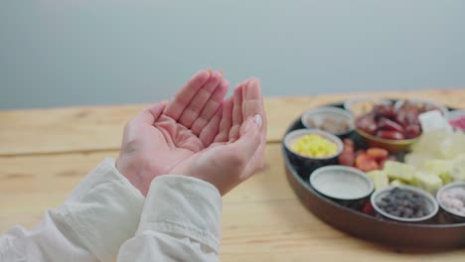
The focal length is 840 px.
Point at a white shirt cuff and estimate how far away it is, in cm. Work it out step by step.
Location: (184, 209)
Edges: (147, 196), (220, 222)
Size in pixels = √((220 - 147)² + (222 - 196)²) = 77 px
True size ≈ 8.7 cm
Distance = focal length × true size / size in pixels = 840 × 8.7 / 77 = 94.9 cm
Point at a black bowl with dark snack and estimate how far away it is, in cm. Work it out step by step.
Location: (404, 203)
Edges: (371, 199), (438, 207)
Size in pixels = √((438 - 371)² + (207 - 199)²) = 67 px
True size ≈ 9.7 cm
Distance = focal length × true size / size in pixels = 840 × 9.7 / 67 = 121.6 cm
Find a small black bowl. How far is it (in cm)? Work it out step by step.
Location: (306, 160)
Edges: (287, 153), (342, 150)
Size in pixels = √((342 - 287)² + (153 - 150)²) = 55 px
True size ≈ 8.5 cm
Distance = focal length × true size / size in pixels = 840 × 8.5 / 55 = 129.8 cm
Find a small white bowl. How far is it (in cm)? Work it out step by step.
Location: (342, 183)
Edges: (310, 178), (374, 188)
Size in pixels = √((374 - 310)² + (188 - 178)²) = 65 px
True size ≈ 9.8 cm
Distance = focal length × true size / size in pixels = 840 × 9.8 / 65 = 126.6 cm
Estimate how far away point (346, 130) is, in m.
1.406
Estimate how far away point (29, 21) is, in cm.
168.1
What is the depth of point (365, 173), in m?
1.268
